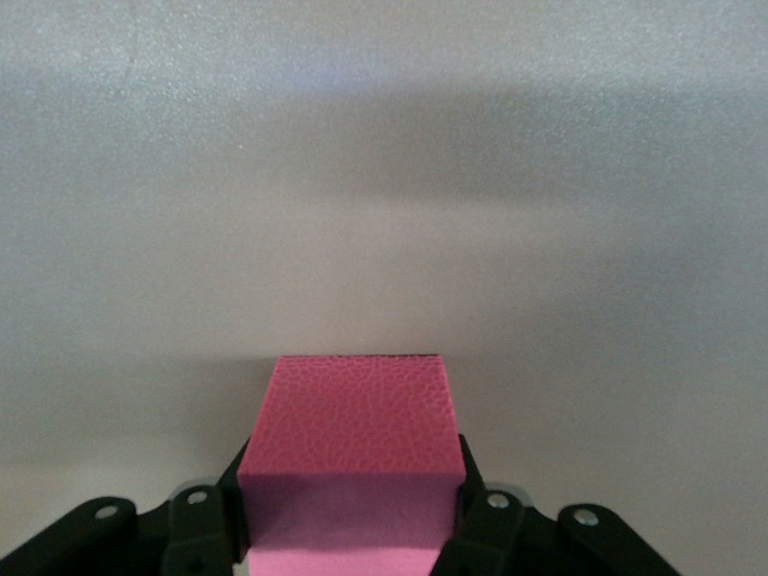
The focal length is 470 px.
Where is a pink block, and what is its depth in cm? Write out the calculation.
Pixel: (351, 474)
Endpoints: (240, 465), (462, 465)
Span in the image = 462 - 240 = 222 px
Real span ≈ 5.9 cm
Depth = focal length * real span / span in the image = 470 * 5.9 / 222 = 12.5 cm
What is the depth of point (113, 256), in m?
0.155
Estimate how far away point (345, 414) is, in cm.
14.2
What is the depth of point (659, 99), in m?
0.142
